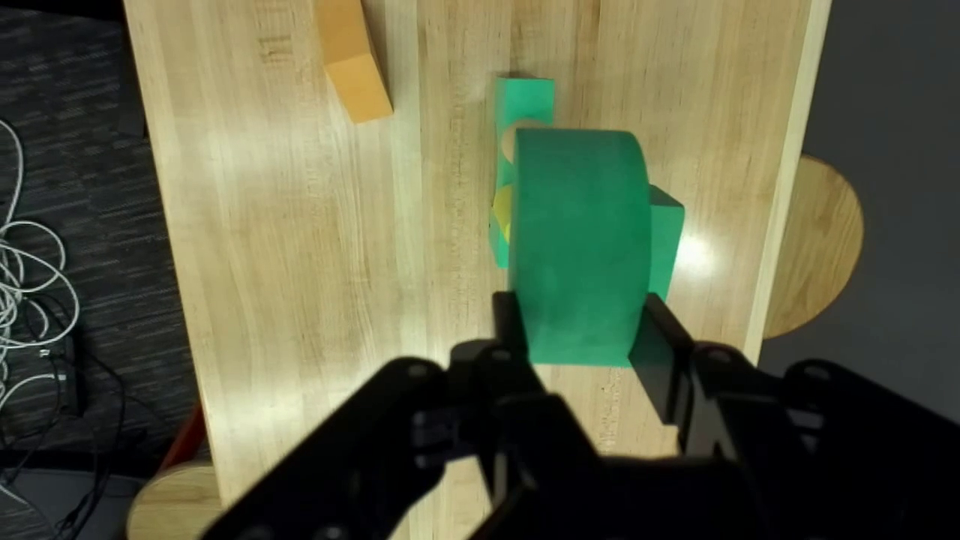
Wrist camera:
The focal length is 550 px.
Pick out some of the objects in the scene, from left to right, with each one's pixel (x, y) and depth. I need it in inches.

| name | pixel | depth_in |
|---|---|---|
| round wooden stool | [181, 501] | 38.8 |
| orange block | [350, 62] | 17.0 |
| yellow block | [502, 202] | 17.0 |
| green rectangular block | [517, 99] | 17.0 |
| round wooden stool | [822, 244] | 37.9 |

